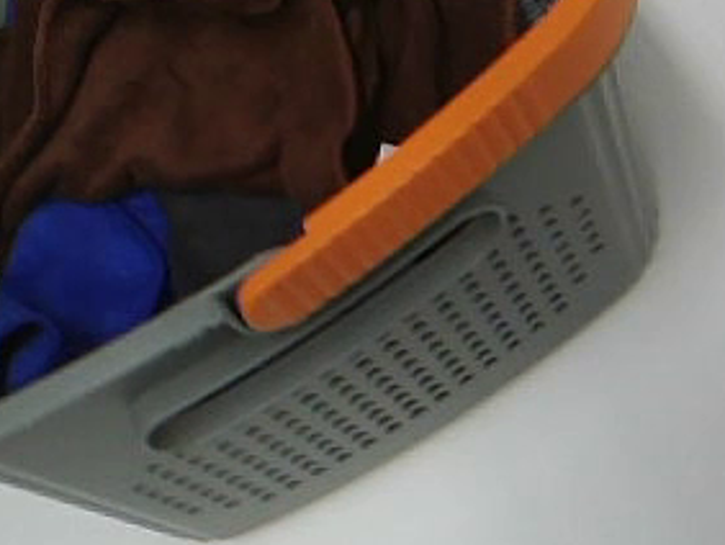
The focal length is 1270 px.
From where this photo was taken, how far away is the towel near (219, 16)?
Answer:
19.5 in.
From where this photo was taken, how far away is the grey basket near (399, 366)?
Answer:
16.1 in.
From where this photo was taken, how far away is the spot at (379, 420)?
Answer:
17.3 in.
From where this photo was taken, how far away is the spot at (389, 379)?
Answer:
16.3 in.
From where this photo was taken, how far away is the spot at (91, 402)?
Answer:
13.2 in.
